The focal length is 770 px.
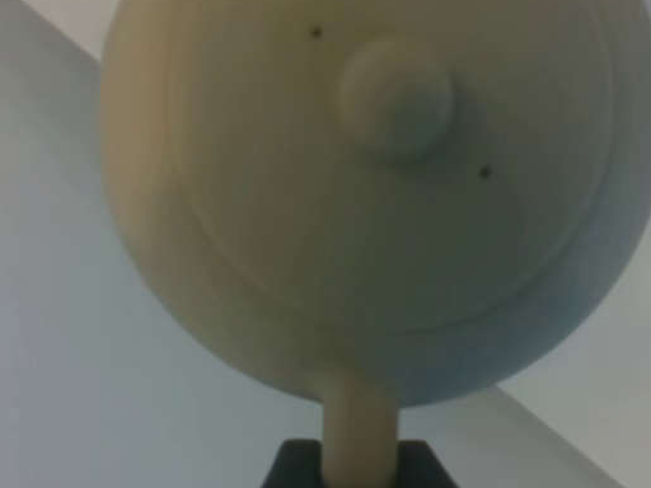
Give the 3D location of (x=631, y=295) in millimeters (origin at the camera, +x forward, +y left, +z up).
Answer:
(268, -106, -18)

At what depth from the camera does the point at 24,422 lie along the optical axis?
310 mm

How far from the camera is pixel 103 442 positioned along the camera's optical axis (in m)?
0.315

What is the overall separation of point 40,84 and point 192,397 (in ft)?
0.444

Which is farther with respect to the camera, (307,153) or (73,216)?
(73,216)

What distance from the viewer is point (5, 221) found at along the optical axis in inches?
11.86

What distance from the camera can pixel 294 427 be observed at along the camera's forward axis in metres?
0.329

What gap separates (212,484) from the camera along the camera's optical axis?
32.3 centimetres

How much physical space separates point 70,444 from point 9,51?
153 millimetres

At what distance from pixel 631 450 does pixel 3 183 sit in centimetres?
27.0

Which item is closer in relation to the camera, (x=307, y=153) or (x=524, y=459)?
(x=307, y=153)

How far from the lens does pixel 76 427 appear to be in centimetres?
31.3

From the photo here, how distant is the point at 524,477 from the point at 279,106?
0.279 m

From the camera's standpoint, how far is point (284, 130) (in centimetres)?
9.9

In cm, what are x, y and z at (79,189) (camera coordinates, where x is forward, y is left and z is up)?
(30.4, 9.5, 2.1)

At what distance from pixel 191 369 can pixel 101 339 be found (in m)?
0.037

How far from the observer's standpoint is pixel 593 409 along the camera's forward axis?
31.0 centimetres

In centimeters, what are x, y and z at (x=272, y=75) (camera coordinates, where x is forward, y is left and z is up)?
(9.8, 0.7, 2.1)

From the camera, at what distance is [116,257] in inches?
12.16

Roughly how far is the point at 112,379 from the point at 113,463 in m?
0.035
